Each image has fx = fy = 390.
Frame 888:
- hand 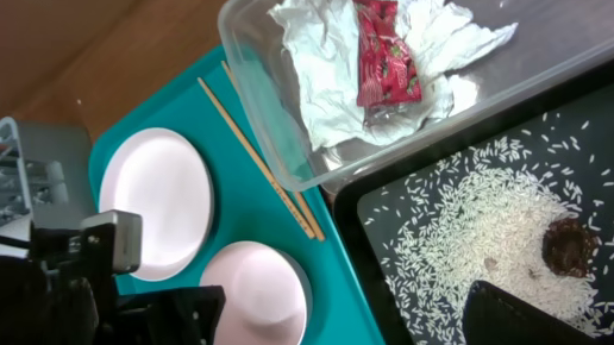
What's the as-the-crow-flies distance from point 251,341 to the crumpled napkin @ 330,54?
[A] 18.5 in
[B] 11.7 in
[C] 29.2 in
[B]

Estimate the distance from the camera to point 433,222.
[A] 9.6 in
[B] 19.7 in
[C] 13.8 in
[C]

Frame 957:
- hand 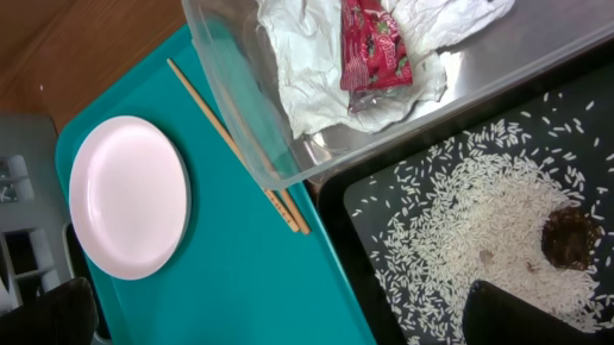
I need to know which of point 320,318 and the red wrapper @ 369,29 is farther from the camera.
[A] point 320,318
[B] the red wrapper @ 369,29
[A]

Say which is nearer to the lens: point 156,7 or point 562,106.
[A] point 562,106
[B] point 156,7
[A]

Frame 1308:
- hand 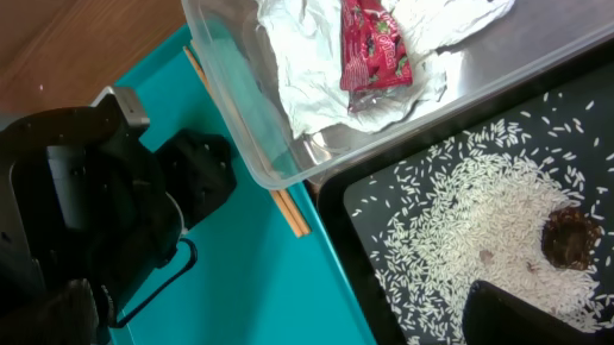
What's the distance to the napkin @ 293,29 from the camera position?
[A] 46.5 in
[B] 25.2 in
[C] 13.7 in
[C]

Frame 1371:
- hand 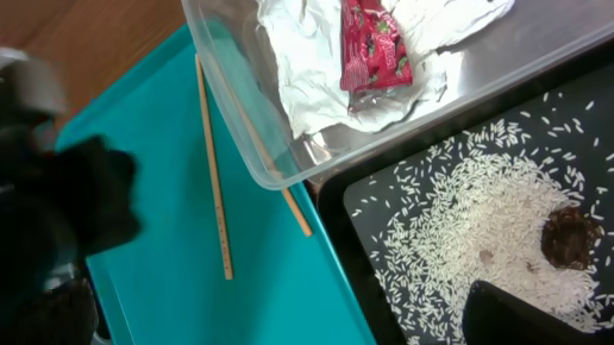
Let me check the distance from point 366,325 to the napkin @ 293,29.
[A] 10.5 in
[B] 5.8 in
[A]

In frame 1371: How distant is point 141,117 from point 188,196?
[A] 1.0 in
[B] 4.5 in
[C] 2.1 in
[B]

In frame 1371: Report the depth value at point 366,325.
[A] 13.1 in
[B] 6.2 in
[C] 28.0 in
[A]

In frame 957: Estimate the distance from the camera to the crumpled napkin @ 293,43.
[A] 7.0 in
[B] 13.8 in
[B]

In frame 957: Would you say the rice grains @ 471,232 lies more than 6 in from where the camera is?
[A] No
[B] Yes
[B]

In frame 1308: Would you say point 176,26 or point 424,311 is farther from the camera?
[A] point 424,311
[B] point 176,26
[B]

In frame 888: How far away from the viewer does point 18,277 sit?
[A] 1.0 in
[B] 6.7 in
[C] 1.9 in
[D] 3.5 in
[B]

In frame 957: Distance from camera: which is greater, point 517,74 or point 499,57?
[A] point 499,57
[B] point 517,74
[A]

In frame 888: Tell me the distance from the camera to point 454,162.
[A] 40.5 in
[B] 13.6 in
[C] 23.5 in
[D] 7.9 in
[B]

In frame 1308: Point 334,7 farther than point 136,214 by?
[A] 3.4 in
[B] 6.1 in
[A]

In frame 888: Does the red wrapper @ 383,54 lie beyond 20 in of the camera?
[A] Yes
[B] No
[B]

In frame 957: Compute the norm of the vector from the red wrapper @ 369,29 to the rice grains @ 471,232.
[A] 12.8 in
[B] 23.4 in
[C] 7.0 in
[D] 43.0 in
[C]

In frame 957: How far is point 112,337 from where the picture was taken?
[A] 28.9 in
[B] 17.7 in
[B]

